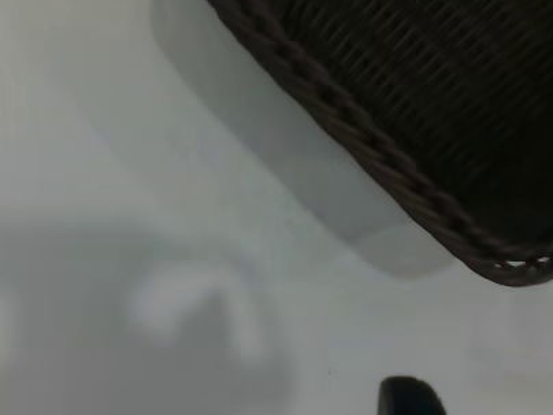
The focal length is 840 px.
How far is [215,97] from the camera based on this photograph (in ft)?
1.336

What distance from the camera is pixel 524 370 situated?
16.71 inches

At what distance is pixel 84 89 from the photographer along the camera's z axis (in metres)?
0.396

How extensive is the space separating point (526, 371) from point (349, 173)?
134 mm

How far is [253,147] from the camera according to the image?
0.408 metres

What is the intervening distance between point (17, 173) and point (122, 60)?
0.238ft

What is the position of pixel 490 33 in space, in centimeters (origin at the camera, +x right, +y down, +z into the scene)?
(10.5, -8.5, 42.1)

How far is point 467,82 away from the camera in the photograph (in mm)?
418

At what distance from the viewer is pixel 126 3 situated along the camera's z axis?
1.324 ft

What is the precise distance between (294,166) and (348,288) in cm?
6.5

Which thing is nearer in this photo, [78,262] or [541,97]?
[78,262]

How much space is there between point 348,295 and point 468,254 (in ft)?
0.343

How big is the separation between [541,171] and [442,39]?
0.081 meters

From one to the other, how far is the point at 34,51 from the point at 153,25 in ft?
0.187

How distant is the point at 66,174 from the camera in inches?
15.37

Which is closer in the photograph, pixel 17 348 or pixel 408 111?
pixel 17 348

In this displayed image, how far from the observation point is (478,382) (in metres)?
0.419

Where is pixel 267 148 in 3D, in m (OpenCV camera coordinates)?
(-0.004, -0.029, 0.410)

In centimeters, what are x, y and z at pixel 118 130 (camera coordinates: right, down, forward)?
(-7.5, -3.6, 39.7)

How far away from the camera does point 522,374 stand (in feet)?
1.392
